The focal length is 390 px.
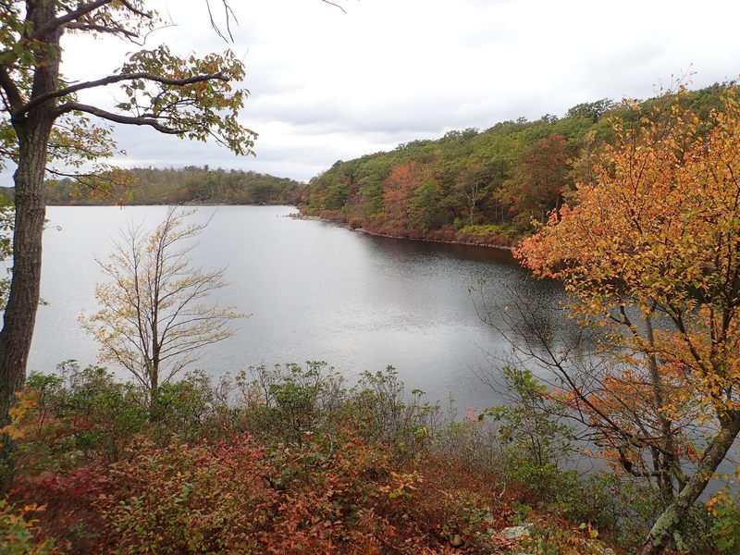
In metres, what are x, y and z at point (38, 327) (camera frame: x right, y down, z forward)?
(-15.77, 2.40, 18.66)

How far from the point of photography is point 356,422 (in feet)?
29.2

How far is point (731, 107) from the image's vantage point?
218 inches

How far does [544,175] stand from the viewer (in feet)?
137

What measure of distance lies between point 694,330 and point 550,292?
56.2 ft

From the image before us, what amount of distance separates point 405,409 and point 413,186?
4784 cm

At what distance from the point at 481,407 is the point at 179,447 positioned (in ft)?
33.8

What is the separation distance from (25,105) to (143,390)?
358 inches

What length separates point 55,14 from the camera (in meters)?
4.14

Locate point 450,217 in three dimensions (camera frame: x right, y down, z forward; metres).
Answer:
(11.22, -8.27, 54.38)

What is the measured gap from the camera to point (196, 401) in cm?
920

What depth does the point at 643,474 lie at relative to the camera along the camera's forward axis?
7.20m

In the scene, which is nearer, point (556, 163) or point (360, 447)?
point (360, 447)

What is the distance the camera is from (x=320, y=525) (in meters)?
4.90

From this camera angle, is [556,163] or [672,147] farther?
[556,163]

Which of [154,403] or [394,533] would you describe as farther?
[154,403]

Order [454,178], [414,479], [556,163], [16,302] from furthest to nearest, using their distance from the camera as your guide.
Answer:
[454,178] > [556,163] > [414,479] > [16,302]

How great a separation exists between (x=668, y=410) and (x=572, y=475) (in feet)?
11.6

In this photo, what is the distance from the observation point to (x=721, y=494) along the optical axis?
5.36 m

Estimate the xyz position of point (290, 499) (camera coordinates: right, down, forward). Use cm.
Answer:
(-107, 300, 529)

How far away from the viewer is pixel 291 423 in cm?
867

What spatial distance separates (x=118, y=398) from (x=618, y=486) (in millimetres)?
10915

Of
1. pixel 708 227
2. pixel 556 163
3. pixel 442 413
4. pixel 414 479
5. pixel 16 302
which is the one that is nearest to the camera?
pixel 16 302
